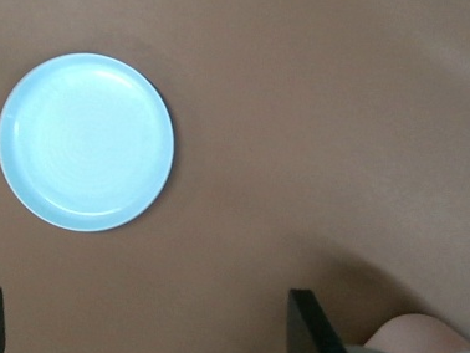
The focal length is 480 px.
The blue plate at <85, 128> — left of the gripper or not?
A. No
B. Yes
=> B
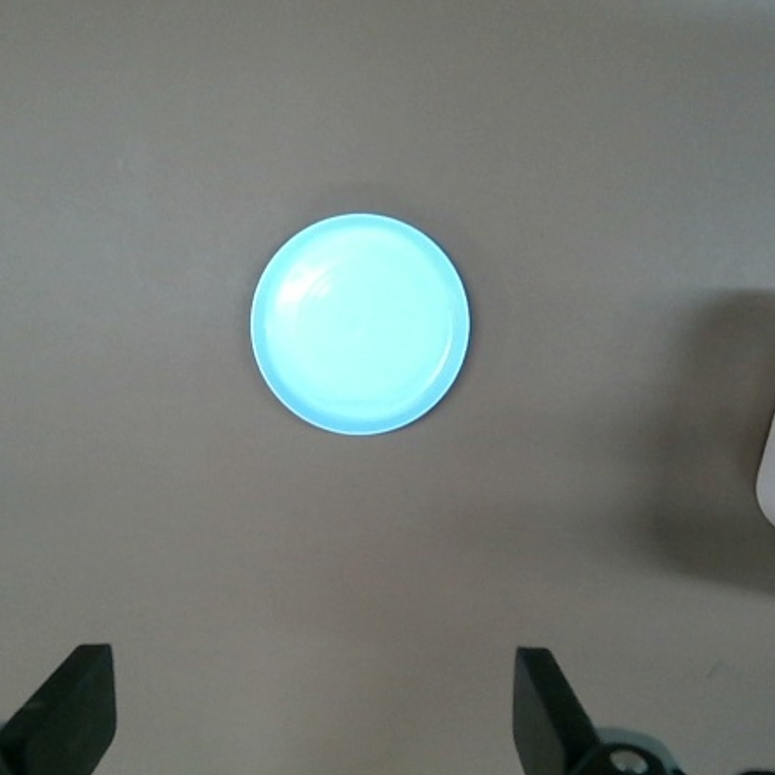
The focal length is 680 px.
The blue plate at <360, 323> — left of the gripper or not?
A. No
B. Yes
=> A
